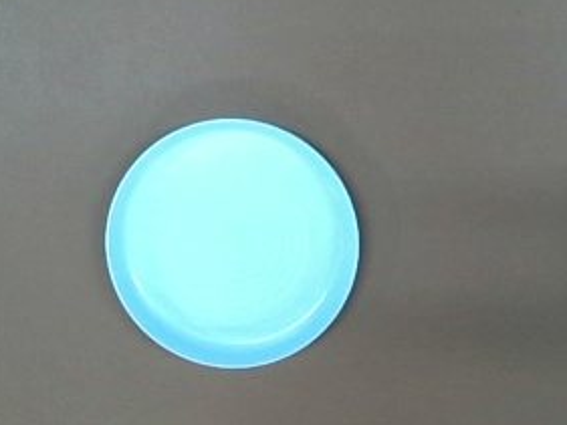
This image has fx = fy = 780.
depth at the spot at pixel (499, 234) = 0.586 metres.
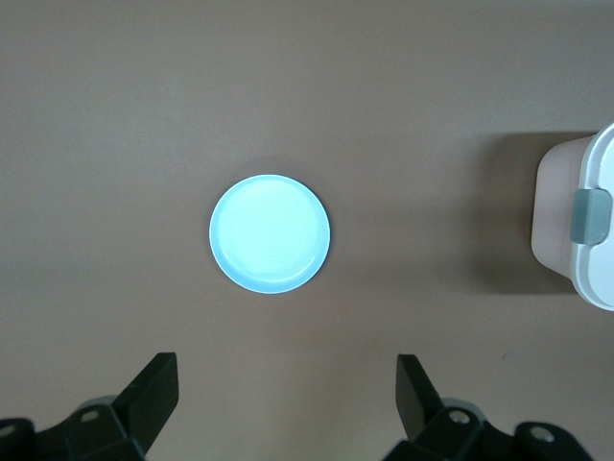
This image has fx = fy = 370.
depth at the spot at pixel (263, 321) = 0.617 metres.
